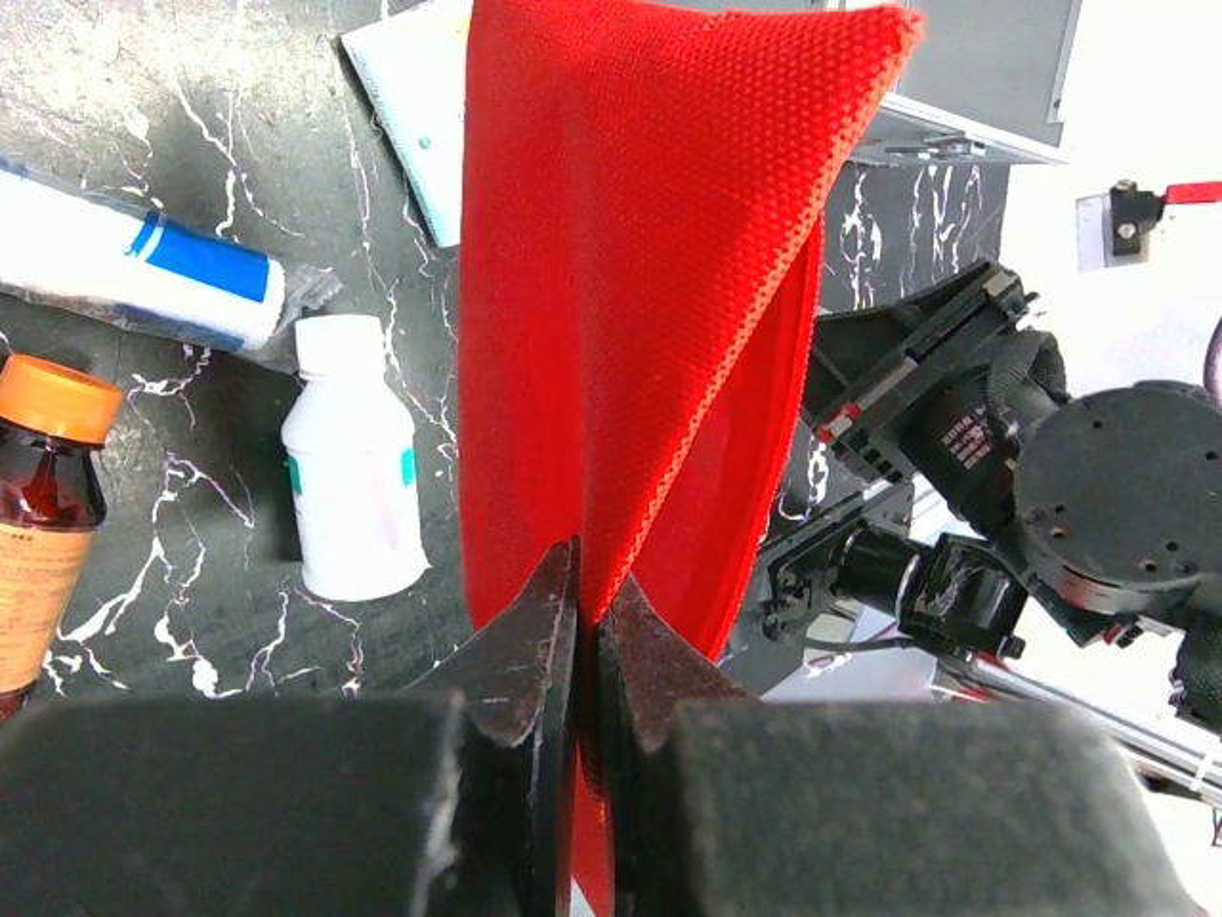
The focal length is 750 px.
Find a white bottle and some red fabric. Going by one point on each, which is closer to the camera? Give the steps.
White bottle: at (346, 434), depth ≈ 25.6 cm
Red fabric: at (659, 148), depth ≈ 9.3 cm
Depths: 9.3 < 25.6
Closer to the camera: red fabric
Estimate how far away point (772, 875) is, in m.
0.03
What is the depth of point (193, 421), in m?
0.26
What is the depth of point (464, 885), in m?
0.04
